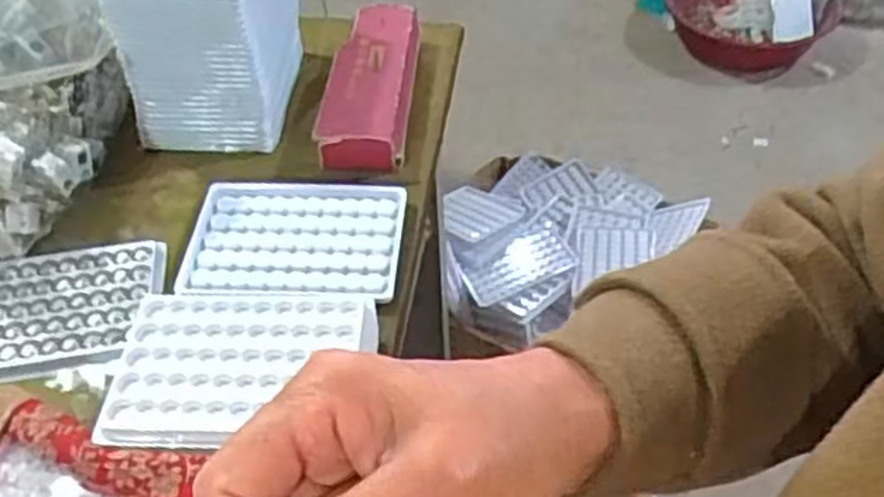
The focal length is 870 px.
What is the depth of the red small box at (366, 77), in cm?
62.7
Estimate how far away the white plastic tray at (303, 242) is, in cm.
53.6
